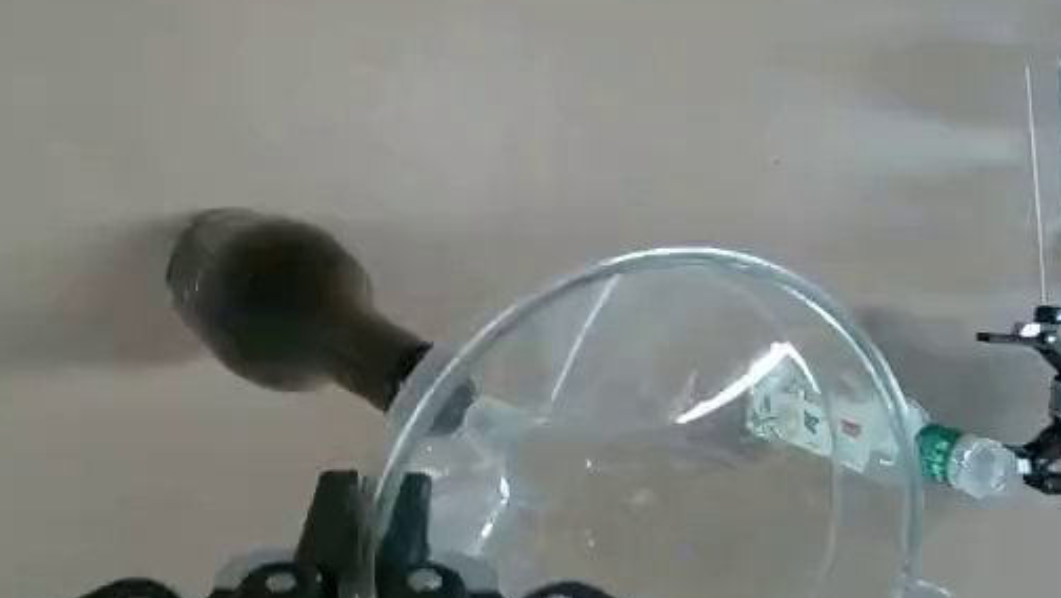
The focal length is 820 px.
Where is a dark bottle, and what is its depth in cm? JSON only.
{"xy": [274, 293], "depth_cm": 36.5}
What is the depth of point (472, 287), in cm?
59.5
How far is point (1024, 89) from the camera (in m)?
0.841
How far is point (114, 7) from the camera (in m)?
0.479
